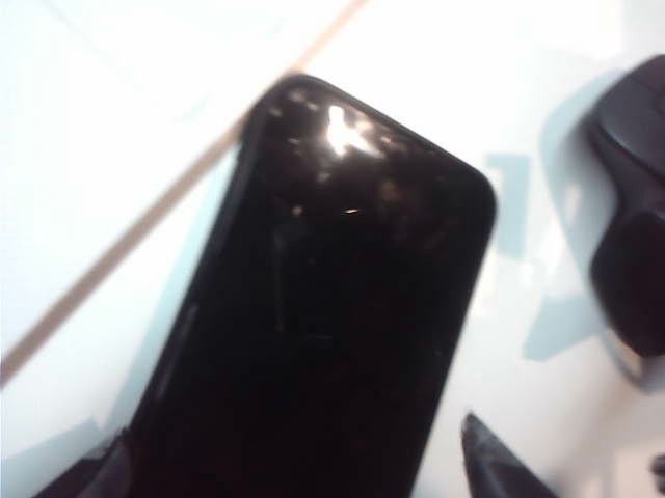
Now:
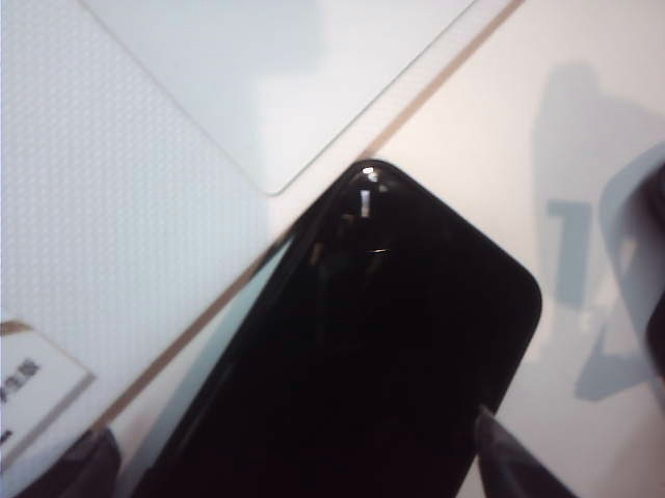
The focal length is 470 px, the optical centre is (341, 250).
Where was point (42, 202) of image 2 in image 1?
out of view
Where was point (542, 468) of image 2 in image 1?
on the gripper
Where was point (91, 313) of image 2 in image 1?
out of view
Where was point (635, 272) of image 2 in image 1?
[581, 222]
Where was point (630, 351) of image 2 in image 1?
[578, 302]
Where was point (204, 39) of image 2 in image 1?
out of view
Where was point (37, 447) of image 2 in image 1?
out of view
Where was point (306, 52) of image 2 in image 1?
out of view
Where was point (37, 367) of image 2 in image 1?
out of view
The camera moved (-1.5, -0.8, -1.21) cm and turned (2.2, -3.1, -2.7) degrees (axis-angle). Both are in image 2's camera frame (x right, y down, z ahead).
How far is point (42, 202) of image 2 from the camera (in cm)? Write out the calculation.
In image 1: out of view, so can't triangulate
Estimated depth ~ 10.3 cm
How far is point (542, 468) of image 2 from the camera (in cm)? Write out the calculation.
In image 1: it moves with the camera, so can't triangulate
Estimated depth ~ 8.3 cm
